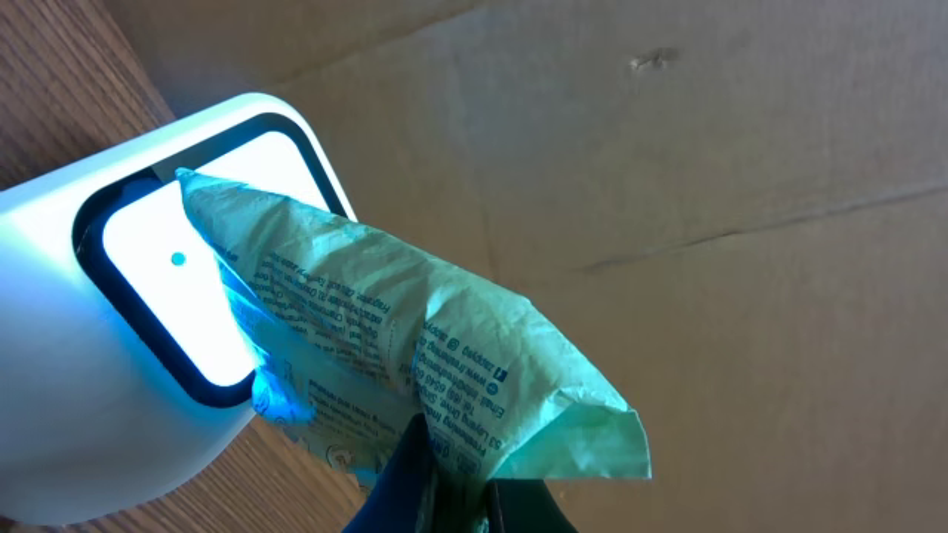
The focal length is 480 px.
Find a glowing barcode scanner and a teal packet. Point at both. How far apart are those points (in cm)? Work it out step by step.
Glowing barcode scanner: at (126, 361), depth ≈ 12.0 cm
Teal packet: at (390, 338), depth ≈ 9.0 cm
Gap across the image ≈ 7.2 cm
Depth gap = 12.0 - 9.0 = 3.0 cm
Distance = sqrt(gap across the image^2 + depth gap^2) = sqrt(7.2^2 + 3.0^2) = 7.8 cm
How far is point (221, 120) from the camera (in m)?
0.142
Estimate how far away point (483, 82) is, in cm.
22.4
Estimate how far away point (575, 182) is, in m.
0.242
